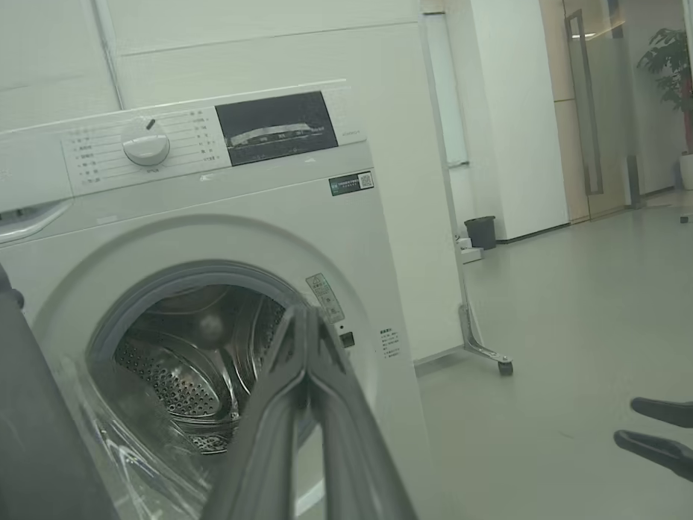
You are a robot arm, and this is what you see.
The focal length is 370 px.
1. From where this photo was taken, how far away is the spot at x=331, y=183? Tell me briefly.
51 centimetres or so.
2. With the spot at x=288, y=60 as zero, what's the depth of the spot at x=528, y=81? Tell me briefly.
240 centimetres, approximately.
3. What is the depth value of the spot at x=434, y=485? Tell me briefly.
Close to 60 centimetres.
